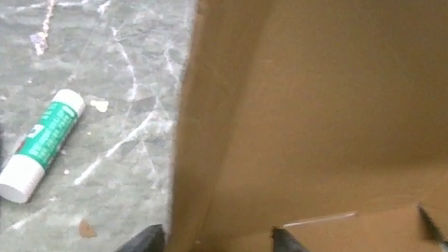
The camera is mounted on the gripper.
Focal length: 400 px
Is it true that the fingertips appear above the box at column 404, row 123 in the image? No.
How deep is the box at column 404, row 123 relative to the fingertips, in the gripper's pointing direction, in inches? Approx. 3.1 in.
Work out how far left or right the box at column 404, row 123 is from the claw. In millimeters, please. Looks like 94 mm right.
